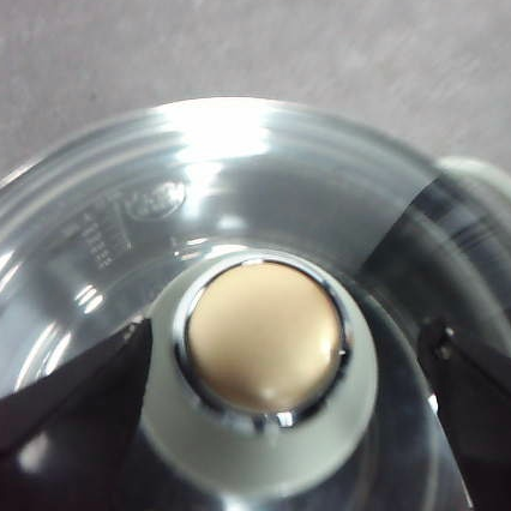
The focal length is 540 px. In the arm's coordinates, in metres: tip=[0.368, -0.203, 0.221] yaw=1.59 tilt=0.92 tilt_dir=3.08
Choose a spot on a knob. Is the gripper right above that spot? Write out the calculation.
Knob: pixel (264, 349)
Spot straight below the gripper: (284, 343)
Gap right in the image ≈ -0.005 m
Gap up in the image ≈ -0.002 m
Image right, in the arm's axes = (cos(yaw), sin(yaw)) = (cos(1.59), sin(1.59)) = (-0.019, 1.000)
Image up, in the arm's axes = (-sin(yaw), cos(yaw)) = (-1.000, -0.019)
Move = gap right × image right + gap up × image up = -0.005 × (-0.019, 1.000) + (-0.002) × (-1.000, -0.019) = (0.002, -0.005) m
Goal = tip + move = (0.368, -0.203) + (0.002, -0.005) = (0.370, -0.208) m
Length of the move = √(0.002² + (-0.005)²) = 0.005 m
Lined up (within 0.02 m)? 0.005 < 0.02, so yes
